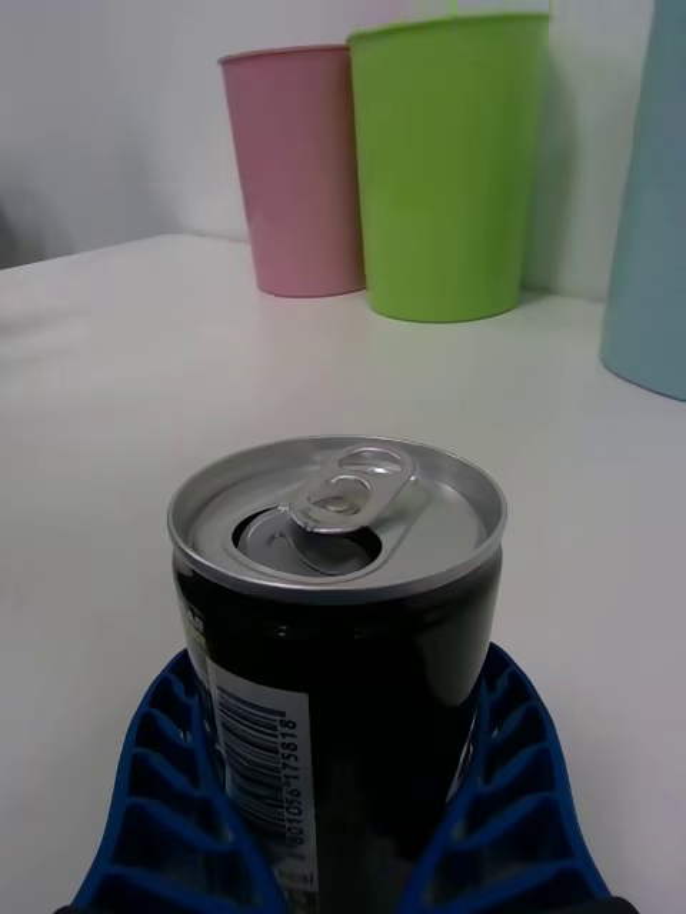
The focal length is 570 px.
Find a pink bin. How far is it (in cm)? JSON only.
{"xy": [293, 132], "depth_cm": 50.5}
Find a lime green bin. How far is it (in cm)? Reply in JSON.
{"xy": [446, 137], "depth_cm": 42.1}
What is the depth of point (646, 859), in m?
0.14
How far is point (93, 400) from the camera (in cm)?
41.3
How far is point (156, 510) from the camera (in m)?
0.29
